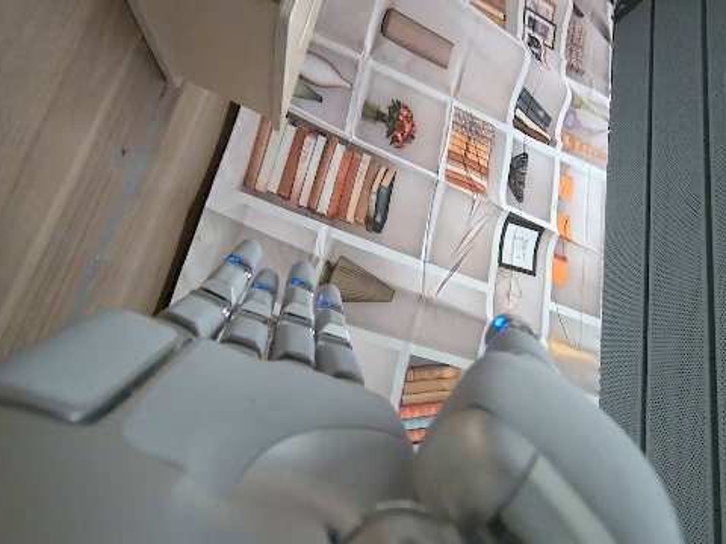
Question: Depth check: which is nearer the camera, the surface at (192, 108) or the surface at (451, 121)? Reply in plain English.
Answer: The surface at (192, 108) is nearer.

Question: Is the surface at (412, 281) or is the surface at (103, 210) the farther one from the camera? Reply in plain English.
Answer: The surface at (412, 281) sits farther back.

Question: The surface at (129, 37) and the surface at (419, 88): distance? Reply in plain English.
Answer: Looks like 57.9 cm.

Question: Which of the two, the surface at (129, 37) or the surface at (194, 195), is further from the camera? Reply in plain English.
Answer: Probably the surface at (194, 195).

